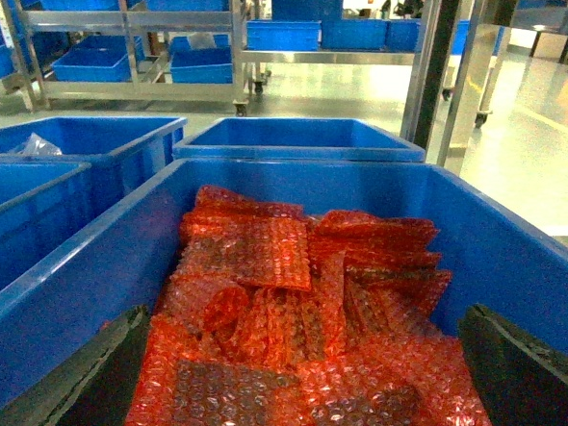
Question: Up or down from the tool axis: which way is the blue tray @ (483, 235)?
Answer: In the tool frame, the vertical direction toward the blue tray @ (483, 235) is down.

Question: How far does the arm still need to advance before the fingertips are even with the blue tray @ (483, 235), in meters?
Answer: Something like 0.238 m.

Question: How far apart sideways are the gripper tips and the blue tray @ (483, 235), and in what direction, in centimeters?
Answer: 19.2 cm right to line up with the blue tray @ (483, 235).

